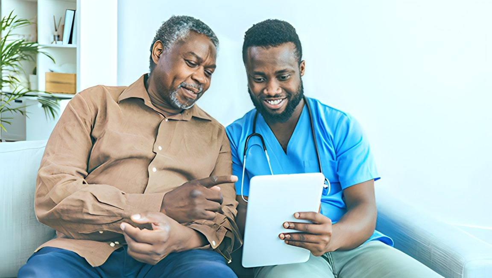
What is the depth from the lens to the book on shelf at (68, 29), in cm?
295.3
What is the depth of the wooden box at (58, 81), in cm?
298.0
